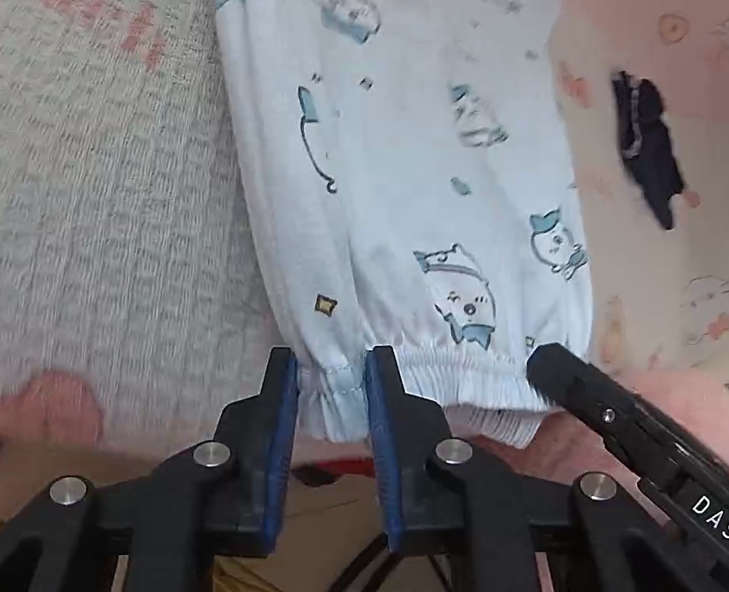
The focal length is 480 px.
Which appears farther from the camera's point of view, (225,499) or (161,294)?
(161,294)

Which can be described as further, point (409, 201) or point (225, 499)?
point (409, 201)

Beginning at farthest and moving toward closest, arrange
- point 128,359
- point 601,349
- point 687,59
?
point 687,59
point 601,349
point 128,359

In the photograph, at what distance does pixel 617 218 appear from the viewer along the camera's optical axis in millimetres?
402

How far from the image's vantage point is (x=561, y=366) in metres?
0.203

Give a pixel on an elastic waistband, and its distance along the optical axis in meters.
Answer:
(455, 392), 0.187 meters

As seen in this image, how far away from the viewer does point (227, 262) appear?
0.499ft

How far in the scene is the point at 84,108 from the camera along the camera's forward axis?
0.389ft

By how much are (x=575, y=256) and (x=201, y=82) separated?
20.4cm

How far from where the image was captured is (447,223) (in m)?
0.211

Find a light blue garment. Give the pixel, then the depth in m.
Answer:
(385, 76), 0.208 m

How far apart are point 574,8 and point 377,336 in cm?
42.5

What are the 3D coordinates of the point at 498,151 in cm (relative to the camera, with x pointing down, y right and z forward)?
(-7.8, 7.5, 24.7)

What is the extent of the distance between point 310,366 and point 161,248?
0.192 feet

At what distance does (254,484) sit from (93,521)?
2.9 centimetres

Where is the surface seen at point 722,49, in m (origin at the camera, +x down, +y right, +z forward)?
(-0.364, 0.583, 0.519)

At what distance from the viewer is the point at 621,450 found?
17.7 centimetres

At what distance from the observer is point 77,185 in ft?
0.390

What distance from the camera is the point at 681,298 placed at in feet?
1.950
